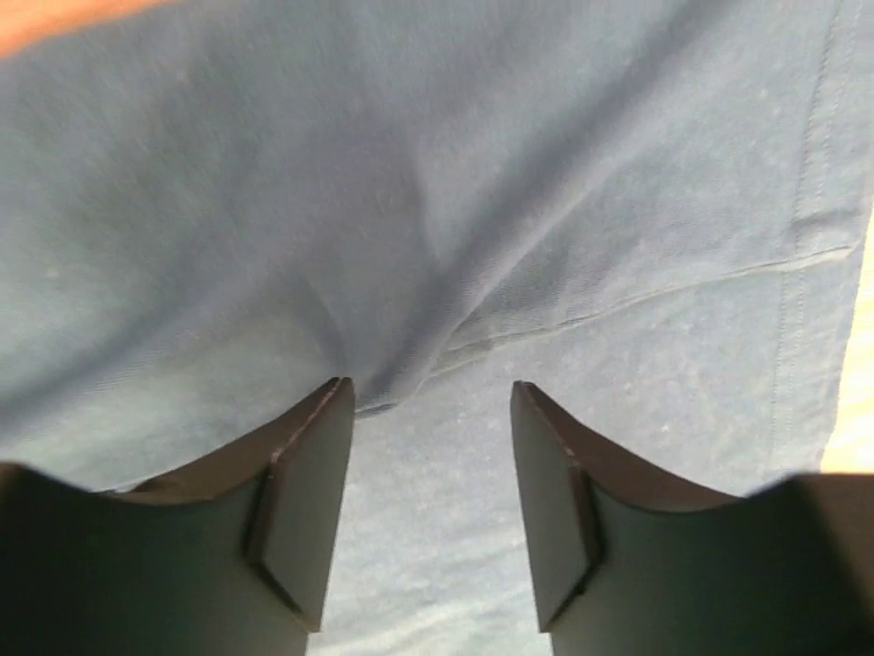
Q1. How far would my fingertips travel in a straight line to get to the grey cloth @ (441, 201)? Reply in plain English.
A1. The Euclidean distance from the gripper fingertips to the grey cloth is 2 inches.

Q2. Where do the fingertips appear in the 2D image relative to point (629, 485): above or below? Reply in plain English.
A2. In the 2D image, the fingertips are above point (629, 485).

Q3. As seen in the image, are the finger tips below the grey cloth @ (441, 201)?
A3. Yes.

